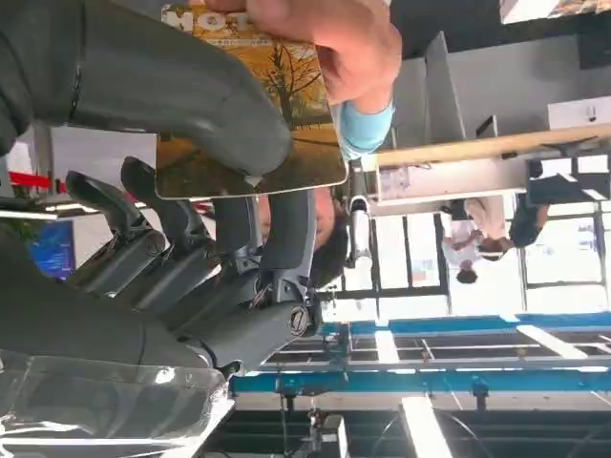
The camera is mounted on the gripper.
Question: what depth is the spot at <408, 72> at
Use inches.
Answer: 120.6in

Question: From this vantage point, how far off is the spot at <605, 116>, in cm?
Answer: 249.2cm

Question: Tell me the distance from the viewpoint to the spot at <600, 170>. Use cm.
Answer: 280.5cm

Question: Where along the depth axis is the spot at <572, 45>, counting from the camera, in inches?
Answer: 115.8in

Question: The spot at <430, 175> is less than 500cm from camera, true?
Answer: Yes

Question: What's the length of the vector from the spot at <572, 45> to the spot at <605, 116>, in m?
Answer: 0.765m

